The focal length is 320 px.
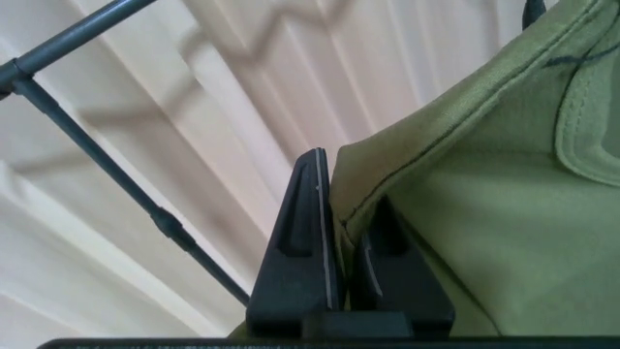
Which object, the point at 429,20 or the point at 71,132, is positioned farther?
the point at 429,20

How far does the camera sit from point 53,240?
704 mm

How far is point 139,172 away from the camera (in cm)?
62.6

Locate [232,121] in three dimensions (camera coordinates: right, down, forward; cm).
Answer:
(-14.8, -9.7, 61.0)

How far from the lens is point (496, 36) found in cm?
72.5

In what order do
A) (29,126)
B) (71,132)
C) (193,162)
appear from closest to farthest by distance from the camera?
1. (71,132)
2. (29,126)
3. (193,162)

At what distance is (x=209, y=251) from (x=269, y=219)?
0.582ft

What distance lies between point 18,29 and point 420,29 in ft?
2.342

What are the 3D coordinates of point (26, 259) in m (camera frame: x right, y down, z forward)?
(-0.627, 0.196, 0.693)

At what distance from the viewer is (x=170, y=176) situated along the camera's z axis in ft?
2.227

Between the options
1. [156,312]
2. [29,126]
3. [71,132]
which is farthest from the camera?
[156,312]

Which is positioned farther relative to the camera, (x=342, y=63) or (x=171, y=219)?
(x=342, y=63)

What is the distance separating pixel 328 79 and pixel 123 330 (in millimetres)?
874

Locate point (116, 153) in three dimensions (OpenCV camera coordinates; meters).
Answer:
(-0.363, -0.034, 0.594)

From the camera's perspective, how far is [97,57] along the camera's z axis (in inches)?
21.72

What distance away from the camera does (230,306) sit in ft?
3.179

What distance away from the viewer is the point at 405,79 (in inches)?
28.68

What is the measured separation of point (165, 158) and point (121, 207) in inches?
6.35

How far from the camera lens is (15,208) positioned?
64.0 centimetres

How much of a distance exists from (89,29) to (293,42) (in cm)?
33.7

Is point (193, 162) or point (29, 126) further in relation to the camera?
point (193, 162)

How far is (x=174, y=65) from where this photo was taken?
59.6 centimetres

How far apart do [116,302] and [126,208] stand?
1.035ft
